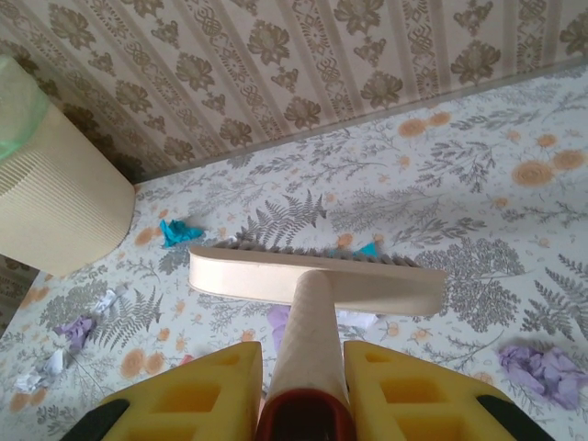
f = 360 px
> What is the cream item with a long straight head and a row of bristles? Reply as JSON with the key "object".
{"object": "brush"}
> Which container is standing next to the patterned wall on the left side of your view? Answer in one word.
Bin
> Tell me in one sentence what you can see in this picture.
A yellow gripper holds a cream brush over a floral-patterned surface scattered with crumpled bits of paper, with a cream bin beside a patterned wall.
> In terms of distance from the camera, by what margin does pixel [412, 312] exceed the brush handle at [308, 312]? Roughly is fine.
8 centimeters.
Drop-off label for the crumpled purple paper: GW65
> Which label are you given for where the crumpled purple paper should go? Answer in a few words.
Label GW65
